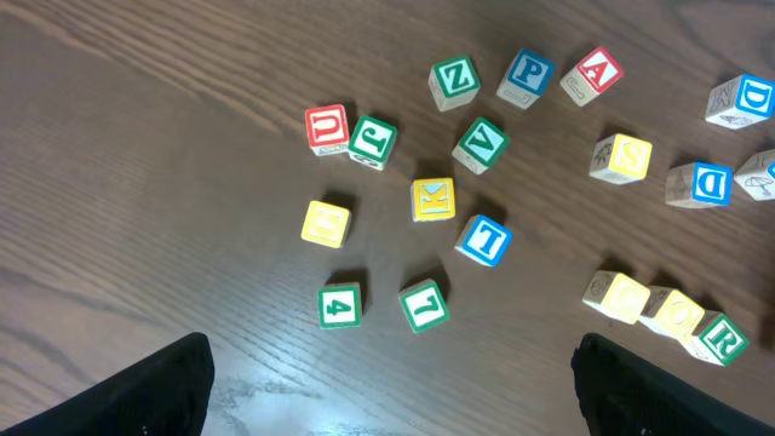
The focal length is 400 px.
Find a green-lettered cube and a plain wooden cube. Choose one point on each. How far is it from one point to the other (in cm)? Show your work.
Green-lettered cube: pixel (337, 297), depth ≈ 29.2 cm
Plain wooden cube: pixel (618, 296), depth ≈ 29.6 cm
Gap across the image ≈ 21.2 cm
Depth gap = 29.6 − 29.2 = 0.4 cm
Straight-line distance = √(gap across the image² + depth gap²) = √(21.2² + 0.4²) = 21.2 cm
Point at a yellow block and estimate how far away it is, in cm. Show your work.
Location: (327, 219)
Edge pixels: (306, 219), (346, 229)
Size in the image = √((346 − 306)² + (229 − 219)²) = 41 px
Real size ≈ 3.1 cm
Depth = focal length × real size ÷ size in the image = 400 × 3.1 ÷ 41 = 30.2 cm
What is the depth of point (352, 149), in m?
0.30
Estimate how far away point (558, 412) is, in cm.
31.8
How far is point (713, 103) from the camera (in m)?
0.33
